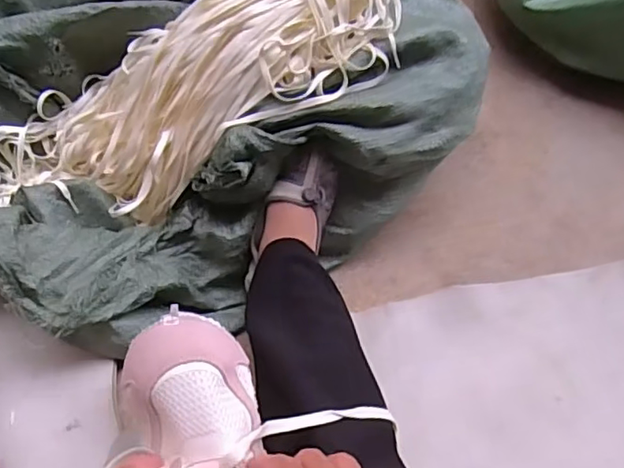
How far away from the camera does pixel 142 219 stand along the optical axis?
730mm

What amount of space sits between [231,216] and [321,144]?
5.41 inches

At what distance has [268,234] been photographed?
0.730 meters

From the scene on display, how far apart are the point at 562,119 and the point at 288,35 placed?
1.965ft

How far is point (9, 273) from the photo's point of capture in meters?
0.571

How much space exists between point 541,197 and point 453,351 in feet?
0.959

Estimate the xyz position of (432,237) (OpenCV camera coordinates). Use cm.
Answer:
(16.1, 0.4, 88.2)

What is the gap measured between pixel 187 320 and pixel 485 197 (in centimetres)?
64.5

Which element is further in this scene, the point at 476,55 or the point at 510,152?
the point at 510,152

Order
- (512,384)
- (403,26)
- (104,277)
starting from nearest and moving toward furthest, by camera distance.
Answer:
(104,277) < (403,26) < (512,384)

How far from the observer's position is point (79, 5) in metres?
0.682

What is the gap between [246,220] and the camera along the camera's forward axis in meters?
0.722

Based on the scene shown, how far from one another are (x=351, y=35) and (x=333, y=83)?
0.236 ft

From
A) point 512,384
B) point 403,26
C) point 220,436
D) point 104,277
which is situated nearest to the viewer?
point 220,436

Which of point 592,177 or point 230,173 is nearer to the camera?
point 230,173

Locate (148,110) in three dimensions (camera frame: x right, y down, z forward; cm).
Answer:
(-19.5, -14.7, 68.0)

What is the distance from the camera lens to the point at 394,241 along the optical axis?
869 millimetres

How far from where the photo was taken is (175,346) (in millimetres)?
354

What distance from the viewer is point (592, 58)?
3.511ft

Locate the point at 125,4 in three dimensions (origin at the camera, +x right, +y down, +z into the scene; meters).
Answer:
(-0.225, -0.277, 0.683)

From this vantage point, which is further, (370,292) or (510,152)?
(510,152)

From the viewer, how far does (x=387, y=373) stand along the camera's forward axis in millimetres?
762

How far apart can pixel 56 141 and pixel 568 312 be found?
0.714 meters
